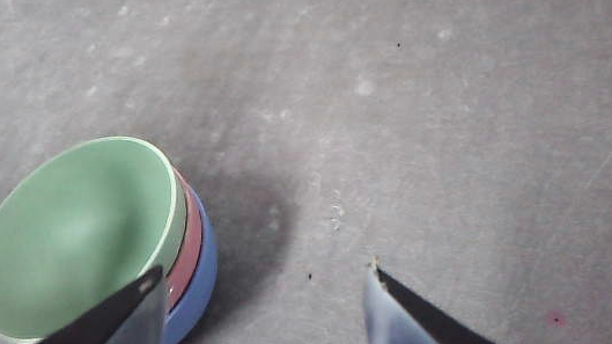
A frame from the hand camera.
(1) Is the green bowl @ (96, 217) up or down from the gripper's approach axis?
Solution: down
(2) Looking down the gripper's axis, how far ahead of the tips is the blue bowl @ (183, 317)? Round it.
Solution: roughly 17 centimetres
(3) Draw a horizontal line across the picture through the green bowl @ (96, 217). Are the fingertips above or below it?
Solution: below
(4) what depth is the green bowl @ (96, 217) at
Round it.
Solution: roughly 43 centimetres
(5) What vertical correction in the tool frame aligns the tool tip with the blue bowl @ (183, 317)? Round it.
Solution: down by 14 centimetres
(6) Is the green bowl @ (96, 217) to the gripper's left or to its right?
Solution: left
